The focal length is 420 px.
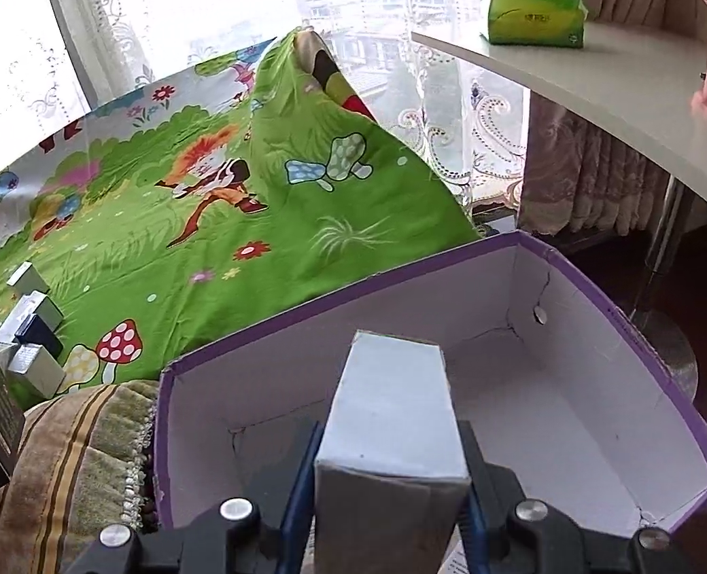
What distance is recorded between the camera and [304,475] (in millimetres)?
90

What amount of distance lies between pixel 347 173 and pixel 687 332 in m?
1.098

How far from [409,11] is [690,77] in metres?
0.518

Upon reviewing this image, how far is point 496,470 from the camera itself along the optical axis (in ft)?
0.285

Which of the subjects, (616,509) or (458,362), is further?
(458,362)

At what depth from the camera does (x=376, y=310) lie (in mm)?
319

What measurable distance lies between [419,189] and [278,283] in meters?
0.147

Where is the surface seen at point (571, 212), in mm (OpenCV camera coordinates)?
(570, -208, 991)

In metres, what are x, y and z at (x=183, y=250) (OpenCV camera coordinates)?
(-0.176, -0.039, 0.408)

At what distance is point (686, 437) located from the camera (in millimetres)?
177

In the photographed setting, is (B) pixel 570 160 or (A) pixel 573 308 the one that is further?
(B) pixel 570 160

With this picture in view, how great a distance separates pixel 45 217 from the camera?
0.602 m

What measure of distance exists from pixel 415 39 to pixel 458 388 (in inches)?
21.49

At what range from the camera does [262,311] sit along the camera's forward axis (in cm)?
31.2

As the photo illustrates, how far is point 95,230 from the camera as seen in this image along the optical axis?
1.709 ft

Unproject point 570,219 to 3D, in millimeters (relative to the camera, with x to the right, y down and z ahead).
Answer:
(575, -193, 1009)

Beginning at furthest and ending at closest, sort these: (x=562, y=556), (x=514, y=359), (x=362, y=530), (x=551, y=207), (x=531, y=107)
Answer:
(x=551, y=207) > (x=531, y=107) > (x=514, y=359) > (x=362, y=530) > (x=562, y=556)

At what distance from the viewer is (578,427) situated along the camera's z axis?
0.293m

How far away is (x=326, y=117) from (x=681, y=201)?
57.0cm

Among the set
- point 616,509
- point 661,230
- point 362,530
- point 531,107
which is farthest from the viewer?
point 531,107

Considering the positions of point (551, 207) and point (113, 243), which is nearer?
point (113, 243)

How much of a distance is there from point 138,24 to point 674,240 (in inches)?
41.36

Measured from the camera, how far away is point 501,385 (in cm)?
33.9
